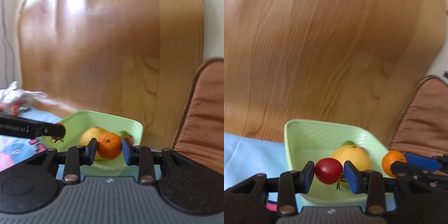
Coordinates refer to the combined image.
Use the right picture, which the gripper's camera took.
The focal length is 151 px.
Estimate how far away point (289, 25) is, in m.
0.192
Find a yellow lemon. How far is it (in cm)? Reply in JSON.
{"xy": [354, 155], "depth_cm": 20.2}
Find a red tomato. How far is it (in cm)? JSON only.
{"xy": [328, 170], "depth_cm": 13.9}
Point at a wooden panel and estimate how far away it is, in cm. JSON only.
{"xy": [307, 60], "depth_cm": 23.6}
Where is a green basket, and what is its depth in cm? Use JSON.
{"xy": [322, 130], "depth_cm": 27.3}
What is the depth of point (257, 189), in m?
0.075
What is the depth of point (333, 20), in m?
0.195
